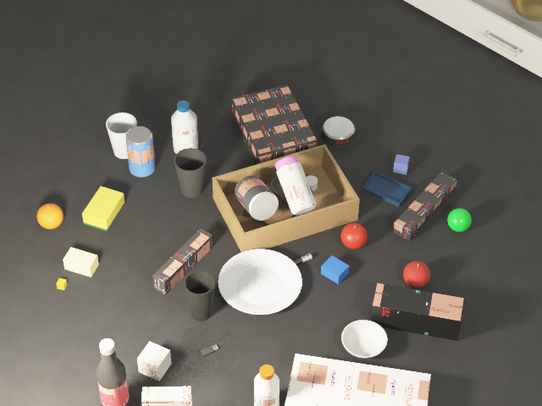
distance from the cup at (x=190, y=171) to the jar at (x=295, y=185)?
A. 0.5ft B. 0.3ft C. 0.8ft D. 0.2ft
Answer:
C
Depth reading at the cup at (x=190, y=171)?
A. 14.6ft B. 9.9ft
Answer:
B
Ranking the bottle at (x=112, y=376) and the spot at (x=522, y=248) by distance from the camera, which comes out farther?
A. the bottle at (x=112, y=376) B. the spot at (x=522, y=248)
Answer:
B
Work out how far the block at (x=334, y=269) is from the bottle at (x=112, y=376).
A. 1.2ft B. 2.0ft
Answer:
B
